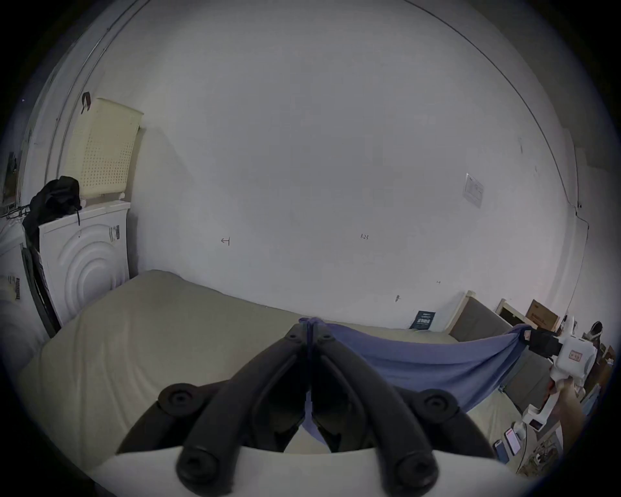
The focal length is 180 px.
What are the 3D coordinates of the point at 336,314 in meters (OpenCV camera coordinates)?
(0.139, 0.358, 0.963)

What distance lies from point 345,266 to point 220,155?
0.807 metres

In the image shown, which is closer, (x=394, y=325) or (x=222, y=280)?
(x=222, y=280)

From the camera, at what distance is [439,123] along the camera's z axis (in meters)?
0.704

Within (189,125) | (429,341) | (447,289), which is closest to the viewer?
(189,125)

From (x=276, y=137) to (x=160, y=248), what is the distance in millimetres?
850

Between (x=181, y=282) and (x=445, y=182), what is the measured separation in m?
1.537

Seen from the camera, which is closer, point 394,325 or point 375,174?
point 375,174

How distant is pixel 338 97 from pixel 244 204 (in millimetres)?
677

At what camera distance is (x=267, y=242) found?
0.837 m

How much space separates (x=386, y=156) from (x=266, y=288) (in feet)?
2.876

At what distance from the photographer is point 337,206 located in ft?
2.666

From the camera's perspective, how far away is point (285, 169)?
75.2 cm

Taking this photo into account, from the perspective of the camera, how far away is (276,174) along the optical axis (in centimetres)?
75.6

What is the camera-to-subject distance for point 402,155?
2.487 ft

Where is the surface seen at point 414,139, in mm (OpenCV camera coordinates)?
(533, -563, 734)

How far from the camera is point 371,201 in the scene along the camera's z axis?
0.816 meters

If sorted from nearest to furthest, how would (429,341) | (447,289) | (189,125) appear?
1. (189,125)
2. (429,341)
3. (447,289)

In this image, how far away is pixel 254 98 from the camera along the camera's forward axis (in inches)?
25.06

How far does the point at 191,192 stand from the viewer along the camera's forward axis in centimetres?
74.8

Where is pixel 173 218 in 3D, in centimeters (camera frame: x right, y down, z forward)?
(-71.5, -16.0, 77.3)

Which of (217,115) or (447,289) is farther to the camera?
(447,289)

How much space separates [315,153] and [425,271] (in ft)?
2.906
